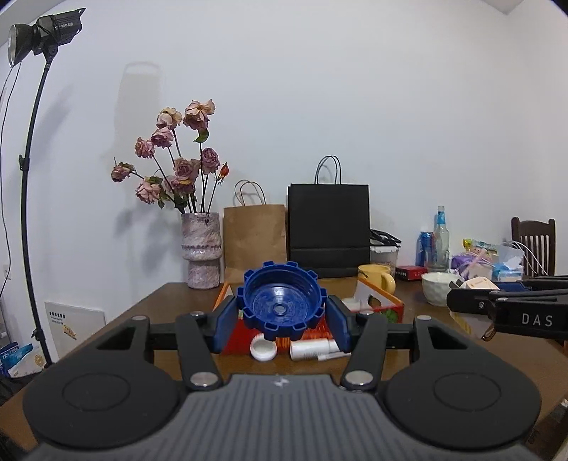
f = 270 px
Is the white spray bottle at pixel <312, 349> farther from the camera than the big blue toothed lid at pixel <281, 304>?
A. Yes
B. No
Answer: A. Yes
Which is closer: the white cap at pixel <263, 350>, the spot at pixel <100, 315>?
A. the white cap at pixel <263, 350>
B. the spot at pixel <100, 315>
Answer: A. the white cap at pixel <263, 350>
Checking: how far is the spot at pixel <279, 179> from my camera right now?
A. 72.6 in
B. 17.1 in
C. 35.2 in
Answer: C. 35.2 in
Give me the depth of the spot at pixel <355, 365>.
A. 2.6 in
B. 7.3 in
C. 1.6 in
D. 4.4 in
Answer: A. 2.6 in
what is the distance from camera to the spot at pixel <370, 101> minus the distance to the spot at pixel <498, 301>
A. 30.1 in
B. 61.1 in
Answer: A. 30.1 in
Which is nearer to us in this shot, the spot at pixel <275, 277> or the spot at pixel <195, 123>?
A. the spot at pixel <195, 123>
B. the spot at pixel <275, 277>
Answer: B. the spot at pixel <275, 277>
Give an estimate of the distance between the white spray bottle at pixel <312, 349> and the big blue toothed lid at pixel <281, 304>.
A. 10.4 in
B. 4.8 in
Answer: A. 10.4 in
